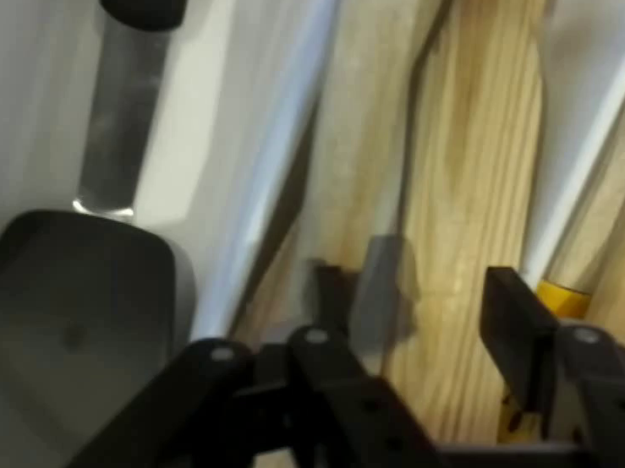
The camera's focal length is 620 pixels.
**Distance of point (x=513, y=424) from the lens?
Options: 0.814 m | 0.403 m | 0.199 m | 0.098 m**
0.199 m

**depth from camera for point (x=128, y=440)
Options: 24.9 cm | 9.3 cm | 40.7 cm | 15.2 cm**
9.3 cm

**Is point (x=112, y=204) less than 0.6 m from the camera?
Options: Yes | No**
Yes

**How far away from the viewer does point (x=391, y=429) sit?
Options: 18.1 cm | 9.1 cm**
9.1 cm

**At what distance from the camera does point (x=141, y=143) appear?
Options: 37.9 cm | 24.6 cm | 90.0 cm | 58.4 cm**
24.6 cm

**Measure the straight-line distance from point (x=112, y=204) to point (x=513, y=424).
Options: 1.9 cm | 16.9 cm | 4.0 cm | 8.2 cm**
16.9 cm

